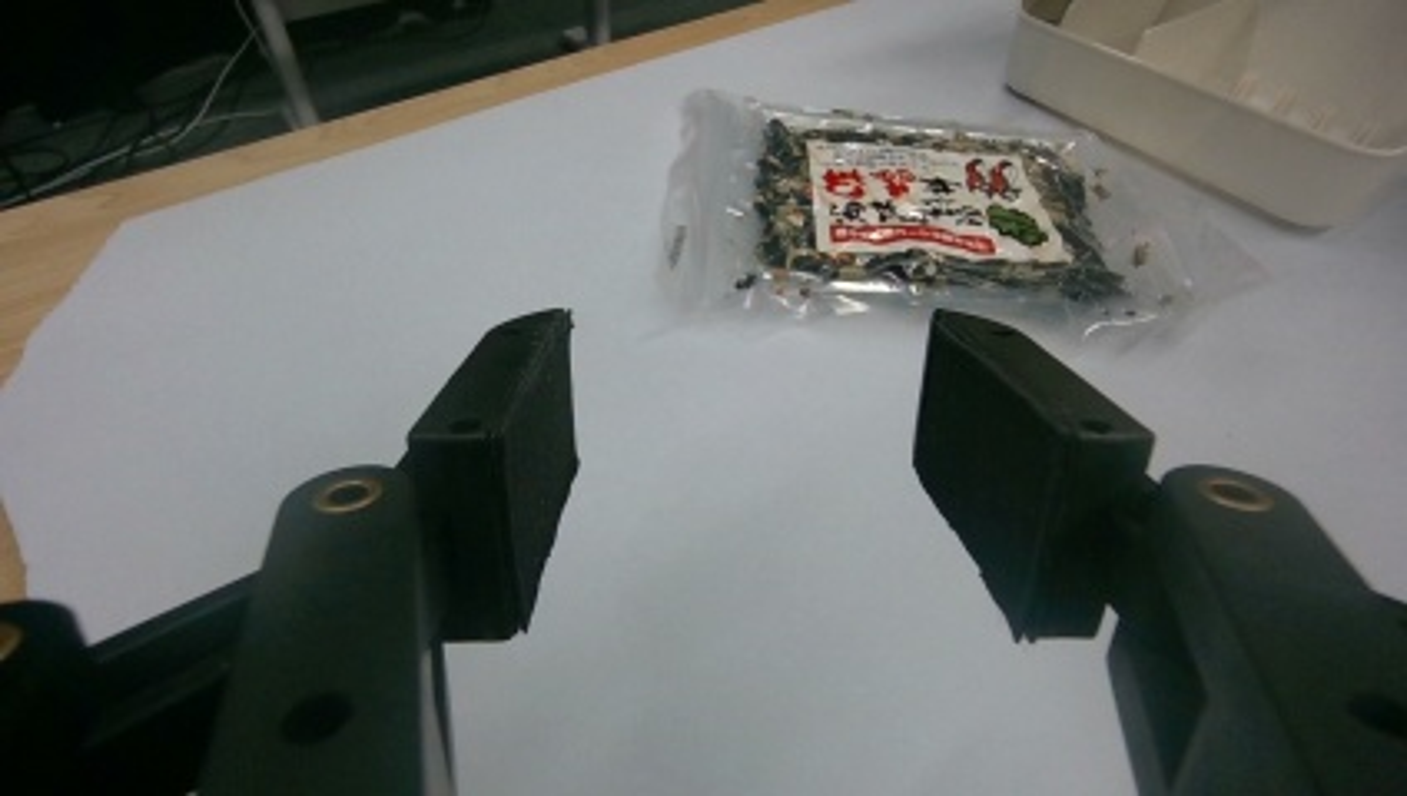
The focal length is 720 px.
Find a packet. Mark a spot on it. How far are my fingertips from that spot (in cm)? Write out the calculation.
Where the fingertips would meet: pixel (735, 367), depth ≈ 10.8 cm
Packet: pixel (841, 210), depth ≈ 35.4 cm
Ahead = object depth − fingertip depth = 35.4 − 10.8 = 24.6 cm
Right of the fingertips ≈ 6.3 cm
Down from the fingertips ≈ -8.8 cm
Total distance = √(ahead² + right² + down²) = √(24.6² + 6.3² + (-8.8)²) = 26.9 cm
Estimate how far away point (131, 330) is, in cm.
30.0
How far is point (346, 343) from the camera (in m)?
0.301
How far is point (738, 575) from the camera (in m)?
0.239
